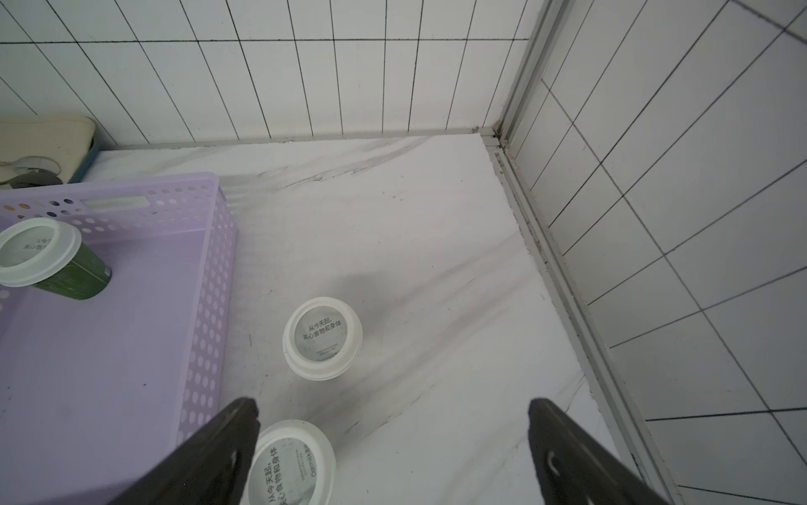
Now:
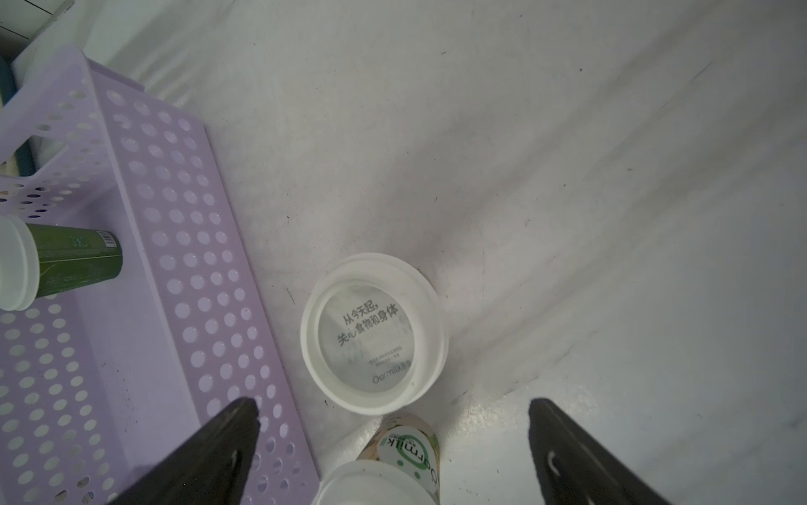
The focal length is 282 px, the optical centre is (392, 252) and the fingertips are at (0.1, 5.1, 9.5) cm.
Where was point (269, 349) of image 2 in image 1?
[218, 370]
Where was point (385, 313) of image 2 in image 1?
[334, 324]
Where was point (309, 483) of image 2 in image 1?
out of view
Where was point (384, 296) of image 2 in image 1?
[337, 316]
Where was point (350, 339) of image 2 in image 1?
[309, 339]
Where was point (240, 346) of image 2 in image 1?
[210, 356]
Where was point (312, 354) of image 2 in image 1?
[290, 340]
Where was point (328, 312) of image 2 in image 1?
[301, 322]
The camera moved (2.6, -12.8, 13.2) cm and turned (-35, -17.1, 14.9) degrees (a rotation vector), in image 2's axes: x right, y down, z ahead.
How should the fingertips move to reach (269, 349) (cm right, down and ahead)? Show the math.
In image 1: (218, 370)
Lens distortion: small
Without the rotation = (218, 370) rotated by (35, 17.1, -14.9) degrees = (337, 212)
Parallax in y = 212 − 349 = -137 px
Pixels from centre = 212 − 252 = -40 px
Depth = (focal length × move down − pixels from centre × move ahead) / parallax = (282 × (-12.8) − (-40) × 13.2) / (-137) = (-3609.6 − (-528)) / (-137) = -3081.6 / (-137) = 22.5 cm
Right of the camera ≈ -9.8 cm
Down from the camera ≈ 7.2 cm
From the fingertips = (right, down, depth) − fingertips = (-9.8, 7.2, 22.5) − (0.1, 5.1, 9.5) = (-9.9, 2.1, 13.0) cm
If I closed now, would that point be between the fingertips? no
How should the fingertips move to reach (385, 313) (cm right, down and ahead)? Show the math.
In image 1: (334, 324)
Lens distortion: small
Without the rotation = (334, 324) rotated by (35, 17.1, -14.9) degrees = (418, 148)
Parallax in y = 148 − 313 = -165 px
Pixels from centre = 148 − 252 = -104 px
Depth = (focal length × move down − pixels from centre × move ahead) / parallax = (282 × (-12.8) − (-104) × 13.2) / (-165) = (-3609.6 − (-1372.8)) / (-165) = -2236.8 / (-165) = 13.6 cm
Right of the camera ≈ -0.3 cm
Down from the camera ≈ 2.7 cm
From the fingertips = (right, down, depth) − fingertips = (-0.3, 2.7, 13.6) − (0.1, 5.1, 9.5) = (-0.4, -2.4, 4.1) cm
If I closed now, would that point be between the fingertips? no
